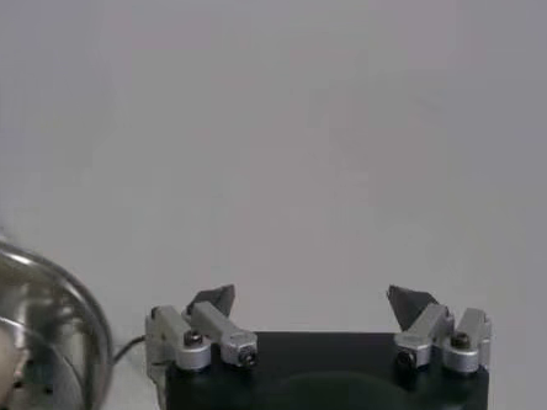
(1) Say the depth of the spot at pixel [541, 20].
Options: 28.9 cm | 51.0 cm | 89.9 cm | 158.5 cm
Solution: 28.9 cm
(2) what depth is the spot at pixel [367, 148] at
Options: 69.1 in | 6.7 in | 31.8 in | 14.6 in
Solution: 14.6 in
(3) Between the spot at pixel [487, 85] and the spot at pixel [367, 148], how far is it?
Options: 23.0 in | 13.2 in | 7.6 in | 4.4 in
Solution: 4.4 in
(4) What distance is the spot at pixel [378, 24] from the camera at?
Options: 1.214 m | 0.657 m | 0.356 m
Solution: 0.356 m
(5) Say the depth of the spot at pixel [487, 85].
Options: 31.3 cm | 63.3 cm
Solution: 31.3 cm
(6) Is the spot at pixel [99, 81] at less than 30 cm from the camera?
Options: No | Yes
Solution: No
